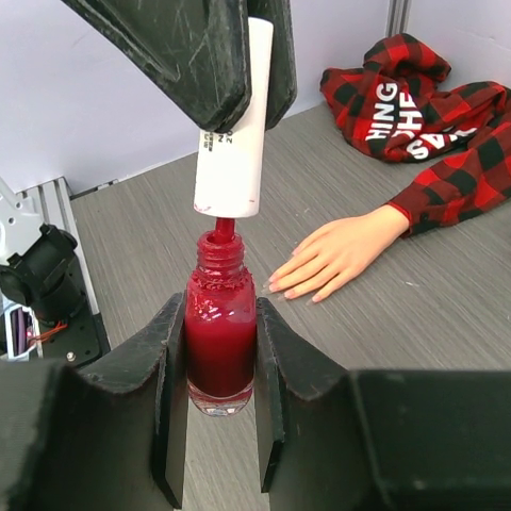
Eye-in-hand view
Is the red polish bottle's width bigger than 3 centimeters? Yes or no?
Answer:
no
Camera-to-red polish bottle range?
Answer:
10.6 centimeters
